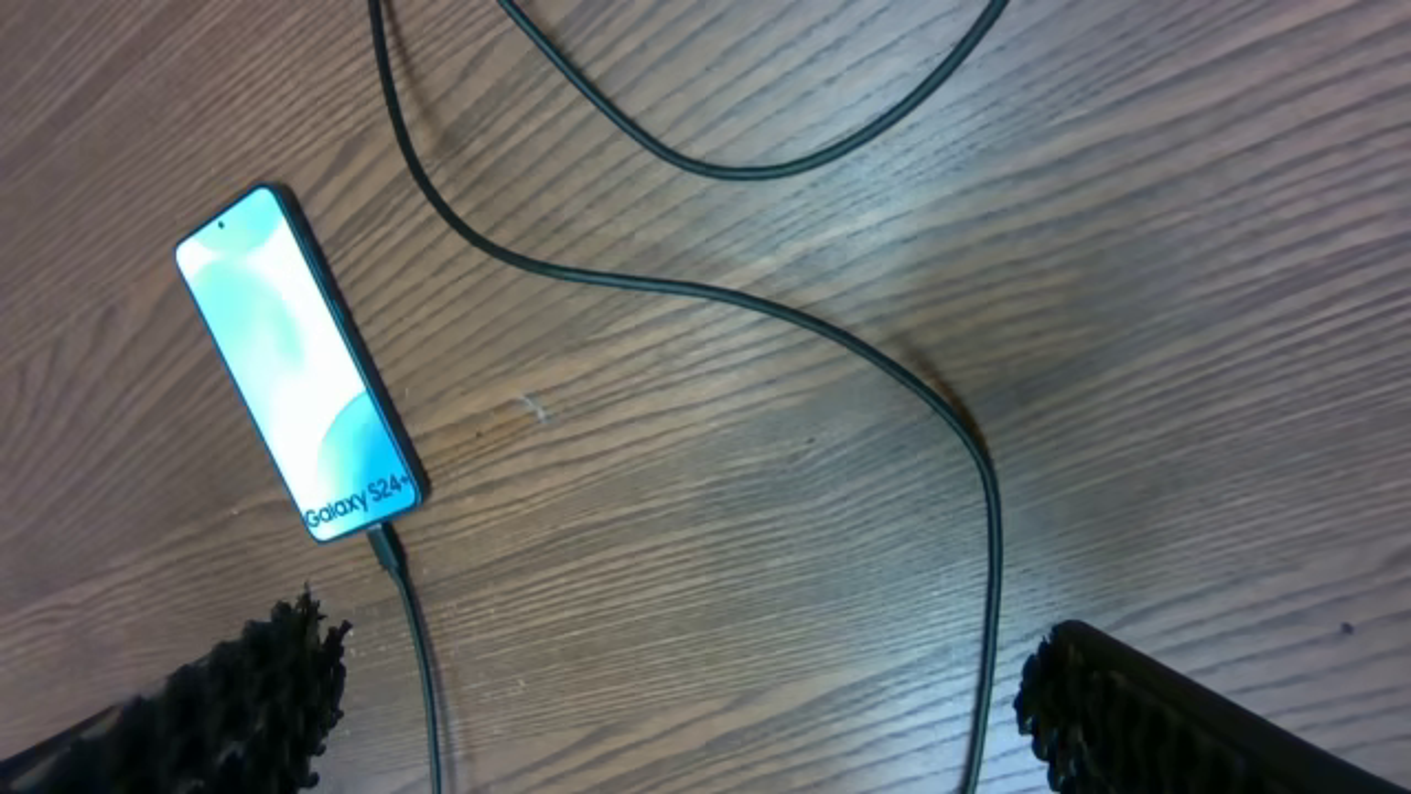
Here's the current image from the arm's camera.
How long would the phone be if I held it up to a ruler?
15.7 cm
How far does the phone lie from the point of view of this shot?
32.0 cm
